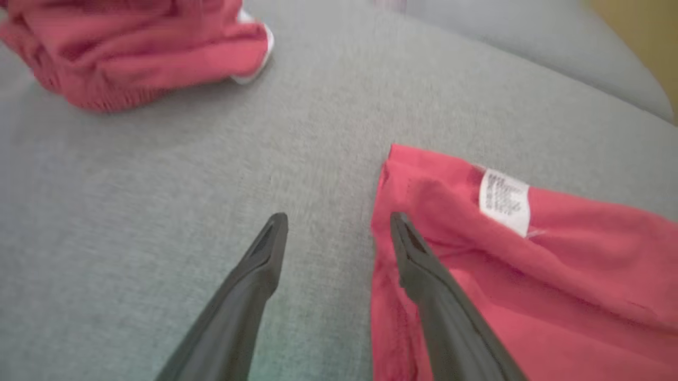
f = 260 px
> I'm trying to figure out if the surface at (599,250) or the surface at (555,180) is closer to the camera. Which? Answer in a sentence.
That's the surface at (599,250).
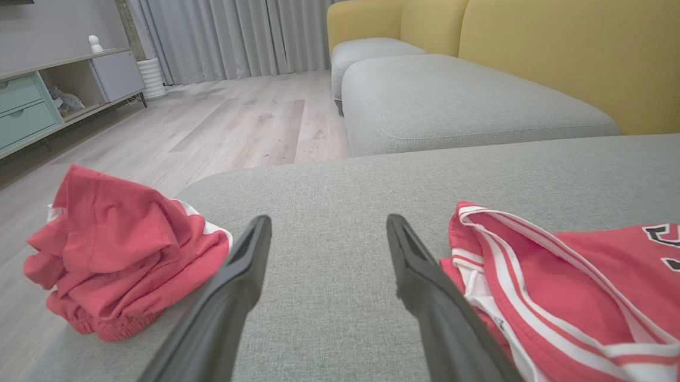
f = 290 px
> I'm trying to figure out if the surface at (621,323) or the surface at (319,78) is closer to the camera. Which? Answer in a sentence.
That's the surface at (621,323).
